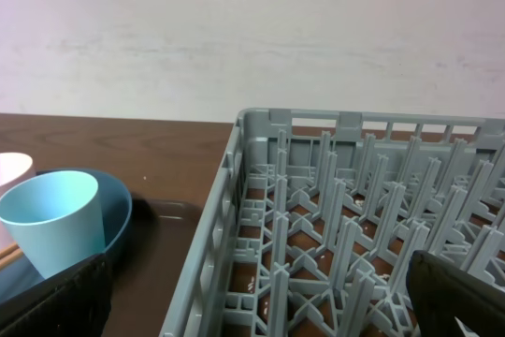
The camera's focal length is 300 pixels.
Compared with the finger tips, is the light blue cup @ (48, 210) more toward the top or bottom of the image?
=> top
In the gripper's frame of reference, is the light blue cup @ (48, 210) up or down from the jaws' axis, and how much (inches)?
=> down: 3.3
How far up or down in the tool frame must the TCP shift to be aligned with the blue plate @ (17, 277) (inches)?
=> down: 5.5
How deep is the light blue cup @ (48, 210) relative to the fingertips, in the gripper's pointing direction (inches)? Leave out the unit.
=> 6.6
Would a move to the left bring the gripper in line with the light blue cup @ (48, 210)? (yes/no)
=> yes
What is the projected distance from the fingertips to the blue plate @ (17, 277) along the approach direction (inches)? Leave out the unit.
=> 5.5
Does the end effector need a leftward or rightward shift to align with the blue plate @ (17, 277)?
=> left
